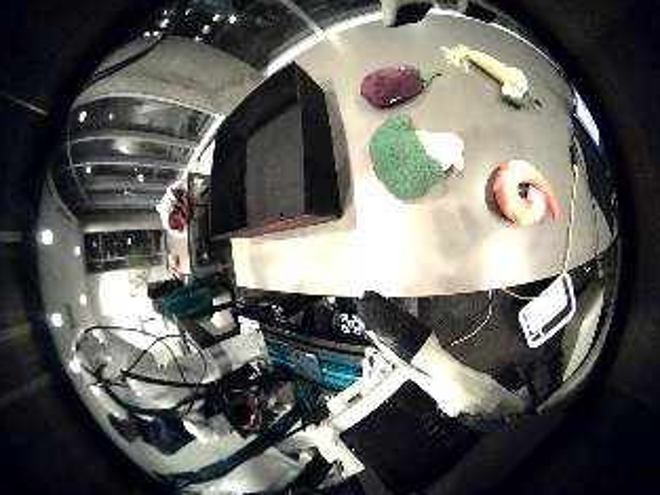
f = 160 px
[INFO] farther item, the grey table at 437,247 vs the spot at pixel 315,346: The spot at pixel 315,346.
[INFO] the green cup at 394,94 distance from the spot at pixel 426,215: Can't see any green cup.
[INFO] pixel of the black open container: 279,152
